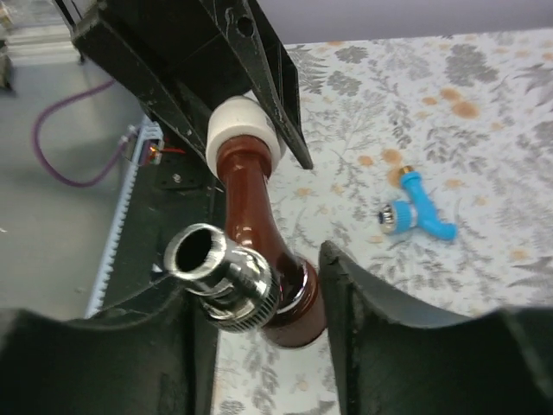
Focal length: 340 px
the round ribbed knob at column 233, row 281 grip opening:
20 mm
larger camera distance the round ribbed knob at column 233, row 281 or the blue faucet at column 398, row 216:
the blue faucet
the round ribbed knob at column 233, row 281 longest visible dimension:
36 mm
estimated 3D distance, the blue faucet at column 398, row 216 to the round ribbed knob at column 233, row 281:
334 mm
